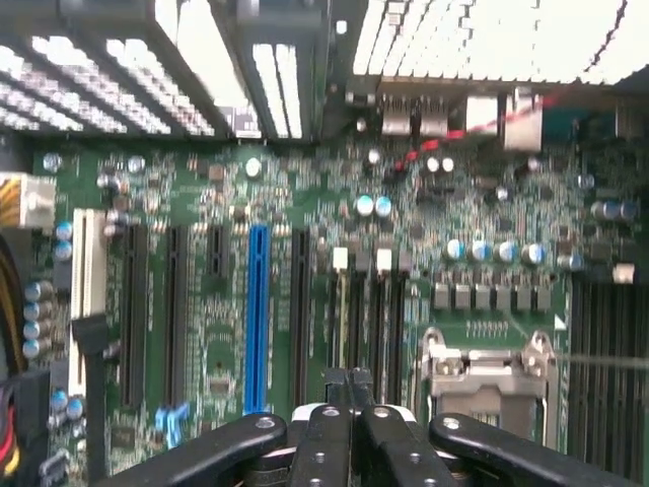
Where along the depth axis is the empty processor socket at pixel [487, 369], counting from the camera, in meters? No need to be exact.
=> Approximately 0.20 meters.
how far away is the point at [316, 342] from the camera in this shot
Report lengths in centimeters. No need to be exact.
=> Approximately 20 centimeters.
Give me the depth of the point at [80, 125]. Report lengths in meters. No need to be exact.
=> Approximately 0.18 meters.
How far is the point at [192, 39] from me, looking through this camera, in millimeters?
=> Approximately 104 millimeters.
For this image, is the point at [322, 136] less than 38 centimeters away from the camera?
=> Yes.
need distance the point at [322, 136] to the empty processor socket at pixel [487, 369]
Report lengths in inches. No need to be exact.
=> Approximately 6 inches.
